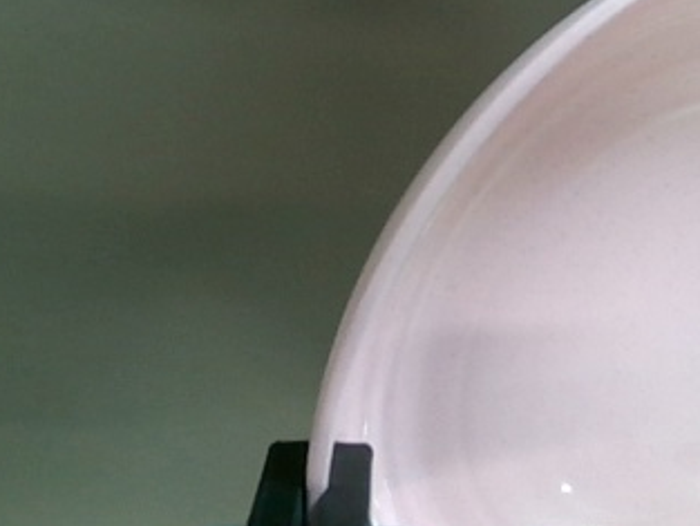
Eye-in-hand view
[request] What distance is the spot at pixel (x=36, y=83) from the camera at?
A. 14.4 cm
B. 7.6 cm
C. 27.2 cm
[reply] C.
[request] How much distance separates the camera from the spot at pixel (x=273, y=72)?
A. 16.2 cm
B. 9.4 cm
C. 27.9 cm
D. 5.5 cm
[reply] C.
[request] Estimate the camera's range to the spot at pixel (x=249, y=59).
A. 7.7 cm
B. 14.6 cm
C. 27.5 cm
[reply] C.
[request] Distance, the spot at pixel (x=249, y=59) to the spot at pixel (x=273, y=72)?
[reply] 0.9 cm.
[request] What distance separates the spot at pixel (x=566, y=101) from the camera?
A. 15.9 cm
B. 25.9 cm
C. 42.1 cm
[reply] A.
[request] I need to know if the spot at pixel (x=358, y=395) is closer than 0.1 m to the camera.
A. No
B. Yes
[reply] A.
